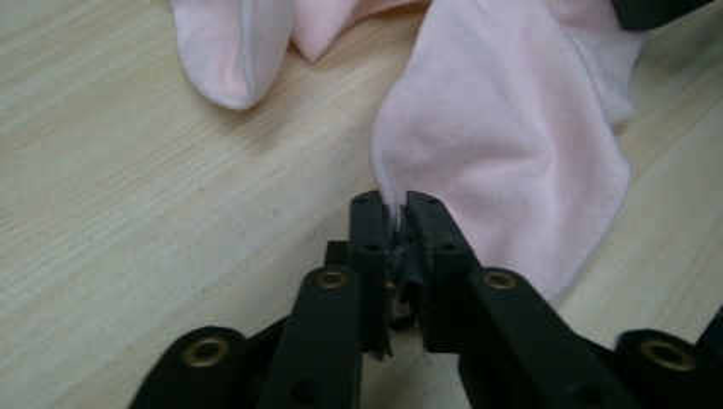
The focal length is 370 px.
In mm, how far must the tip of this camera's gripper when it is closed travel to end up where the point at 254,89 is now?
61

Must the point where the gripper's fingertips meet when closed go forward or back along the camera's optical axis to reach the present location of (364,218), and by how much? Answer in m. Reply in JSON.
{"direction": "back", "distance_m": 0.029}

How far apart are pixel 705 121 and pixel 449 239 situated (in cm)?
14.0

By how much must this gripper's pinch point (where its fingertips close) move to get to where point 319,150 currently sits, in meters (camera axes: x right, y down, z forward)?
(-0.024, -0.026, 0.013)

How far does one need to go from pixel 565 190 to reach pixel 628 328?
4.7cm

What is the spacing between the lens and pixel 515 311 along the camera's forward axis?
2.39 inches

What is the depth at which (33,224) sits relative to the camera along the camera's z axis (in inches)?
4.37

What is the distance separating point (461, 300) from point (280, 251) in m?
0.060

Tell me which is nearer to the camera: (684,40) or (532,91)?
(532,91)

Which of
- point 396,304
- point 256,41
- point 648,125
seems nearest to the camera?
point 396,304

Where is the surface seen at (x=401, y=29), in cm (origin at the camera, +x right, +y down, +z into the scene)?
(1.6, -7.1, 14.9)

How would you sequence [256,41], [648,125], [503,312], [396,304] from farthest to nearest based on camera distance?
1. [648,125]
2. [256,41]
3. [396,304]
4. [503,312]

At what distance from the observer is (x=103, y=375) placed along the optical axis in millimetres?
98

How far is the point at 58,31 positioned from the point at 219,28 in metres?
0.059

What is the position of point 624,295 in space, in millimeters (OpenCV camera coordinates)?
(84, 29, 117)

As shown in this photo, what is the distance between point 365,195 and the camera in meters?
0.094

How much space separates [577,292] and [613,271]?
1.5 cm

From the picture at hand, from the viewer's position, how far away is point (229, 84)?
0.413 ft

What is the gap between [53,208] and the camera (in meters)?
0.113

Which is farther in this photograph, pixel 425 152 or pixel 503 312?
pixel 425 152

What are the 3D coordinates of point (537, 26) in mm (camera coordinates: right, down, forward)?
(62, -63, 129)

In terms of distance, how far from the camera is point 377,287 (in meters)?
0.074

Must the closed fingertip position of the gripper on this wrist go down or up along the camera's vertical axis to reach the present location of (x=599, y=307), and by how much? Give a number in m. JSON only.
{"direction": "down", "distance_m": 0.025}

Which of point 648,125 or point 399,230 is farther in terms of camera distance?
point 648,125

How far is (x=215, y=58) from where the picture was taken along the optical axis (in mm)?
130

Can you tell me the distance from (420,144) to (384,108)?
0.052ft

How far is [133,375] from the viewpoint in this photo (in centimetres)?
9.8
